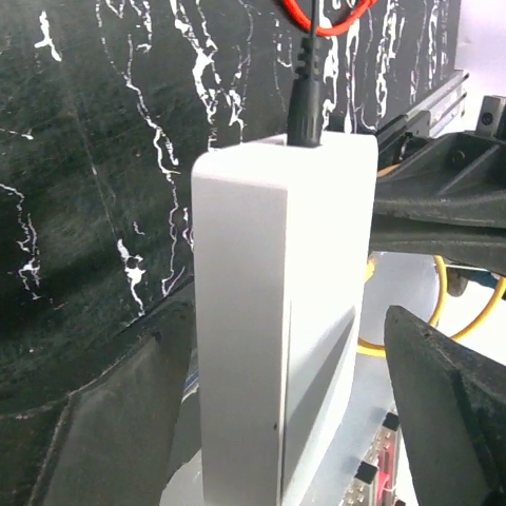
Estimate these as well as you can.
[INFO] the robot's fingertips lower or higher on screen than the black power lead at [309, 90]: lower
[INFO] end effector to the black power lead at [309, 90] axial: 0.5 inches
